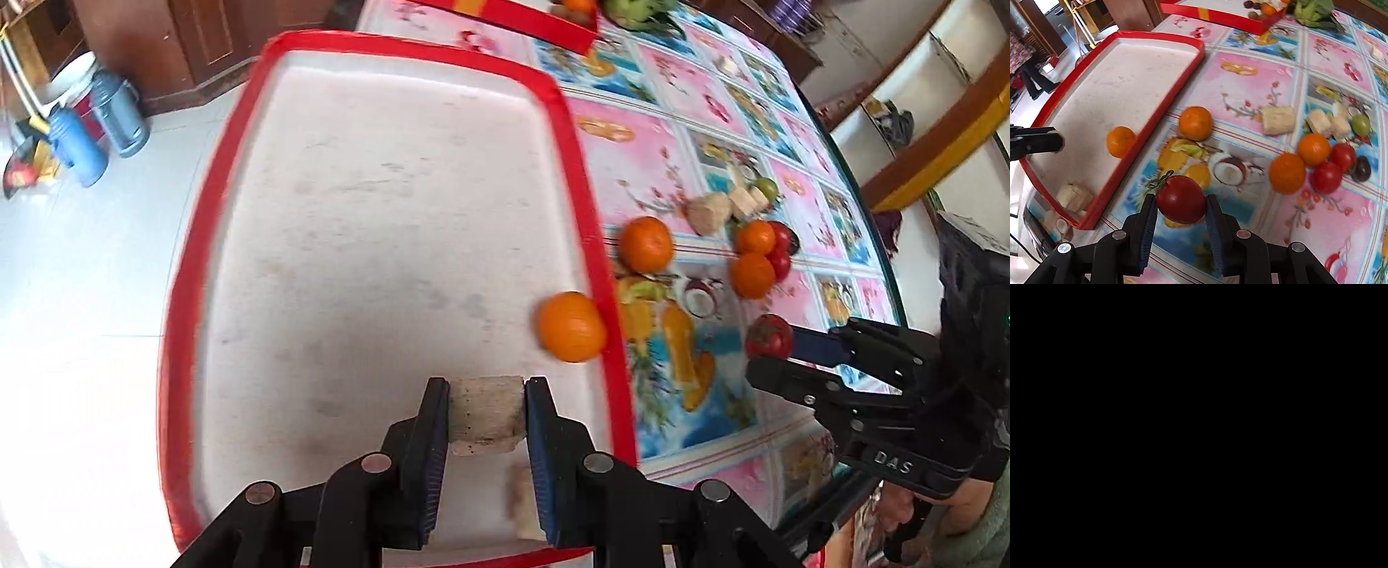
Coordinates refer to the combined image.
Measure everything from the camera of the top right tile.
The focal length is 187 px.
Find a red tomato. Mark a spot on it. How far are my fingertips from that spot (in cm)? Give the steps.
Where the fingertips would meet: at (1180, 202), depth ≈ 12.9 cm
Red tomato: at (1181, 199), depth ≈ 10.4 cm
Forward = object depth − fingertip depth = 10.4 − 12.9 = -2.5 cm
Right of the fingertips ≈ 0.0 cm
Down from the fingertips ≈ -0.9 cm
Straight-line distance = √(forward² + right² + down²) = √((-2.5)² + 0.0² + (-0.9)²) = 2.7 cm
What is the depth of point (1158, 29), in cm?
33.0
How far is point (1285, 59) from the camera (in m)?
0.226
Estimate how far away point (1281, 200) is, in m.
0.152
